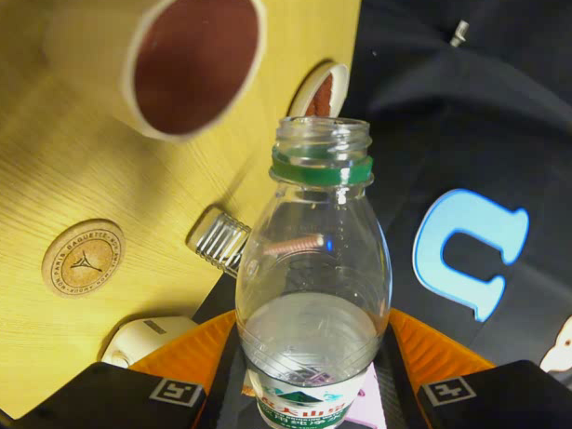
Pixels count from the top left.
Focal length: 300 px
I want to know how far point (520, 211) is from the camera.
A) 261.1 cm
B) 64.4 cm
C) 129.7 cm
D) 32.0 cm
B)
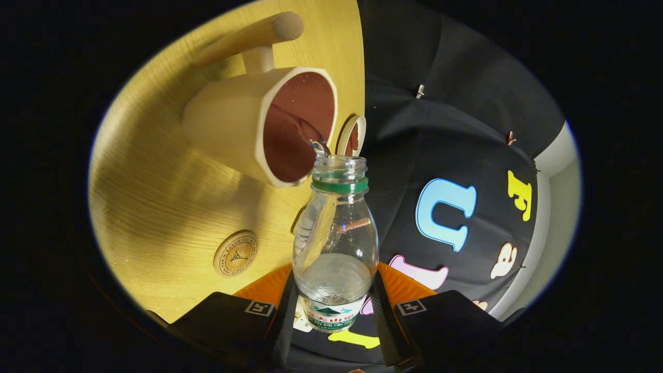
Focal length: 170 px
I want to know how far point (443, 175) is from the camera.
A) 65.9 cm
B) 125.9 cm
A)
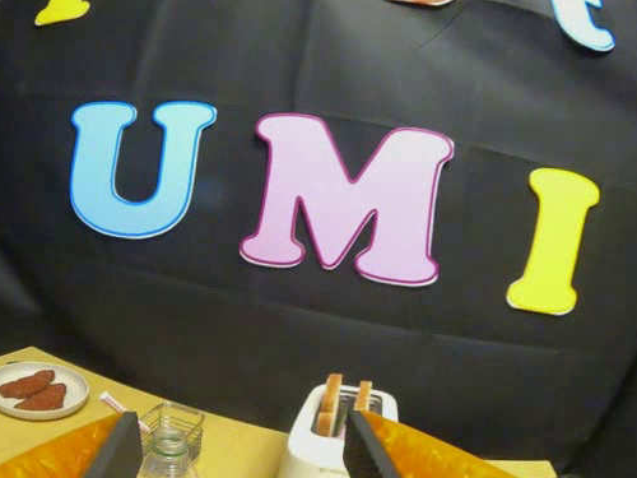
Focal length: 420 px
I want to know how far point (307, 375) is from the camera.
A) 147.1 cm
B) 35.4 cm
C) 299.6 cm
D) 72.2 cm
D)
